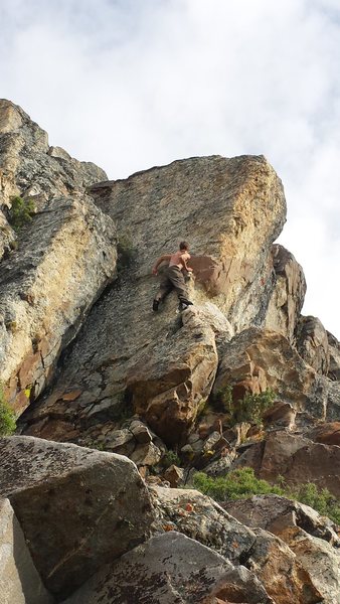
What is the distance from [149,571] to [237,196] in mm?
21390

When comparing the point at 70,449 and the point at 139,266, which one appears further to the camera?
the point at 139,266

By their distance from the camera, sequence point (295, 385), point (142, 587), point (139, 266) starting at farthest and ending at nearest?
point (139, 266) → point (295, 385) → point (142, 587)

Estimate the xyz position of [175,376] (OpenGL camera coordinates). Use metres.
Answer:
(0.13, -1.79, -19.44)

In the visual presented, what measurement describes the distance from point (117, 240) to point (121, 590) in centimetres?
2046

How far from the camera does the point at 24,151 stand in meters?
29.9

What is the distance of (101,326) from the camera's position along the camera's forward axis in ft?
79.9

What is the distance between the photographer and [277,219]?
98.3 ft

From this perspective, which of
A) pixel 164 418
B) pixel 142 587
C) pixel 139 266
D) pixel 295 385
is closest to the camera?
pixel 142 587

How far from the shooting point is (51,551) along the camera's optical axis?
25.7 feet

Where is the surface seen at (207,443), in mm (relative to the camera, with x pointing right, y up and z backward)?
(866, -3243, -18641)

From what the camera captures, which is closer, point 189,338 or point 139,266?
point 189,338

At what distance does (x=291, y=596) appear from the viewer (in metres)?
8.95

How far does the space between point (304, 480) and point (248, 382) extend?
4306 mm

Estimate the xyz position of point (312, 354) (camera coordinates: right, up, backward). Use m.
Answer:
(5.60, -2.08, -31.94)

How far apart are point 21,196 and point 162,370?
996 centimetres

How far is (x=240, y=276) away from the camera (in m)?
27.3

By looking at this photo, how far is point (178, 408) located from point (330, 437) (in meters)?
3.56

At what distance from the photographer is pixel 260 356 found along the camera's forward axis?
71.2 ft

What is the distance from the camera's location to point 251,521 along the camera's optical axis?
1098 centimetres

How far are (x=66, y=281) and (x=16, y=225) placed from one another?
323 centimetres

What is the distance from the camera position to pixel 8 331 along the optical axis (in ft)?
64.5

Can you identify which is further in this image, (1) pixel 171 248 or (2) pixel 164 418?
(1) pixel 171 248
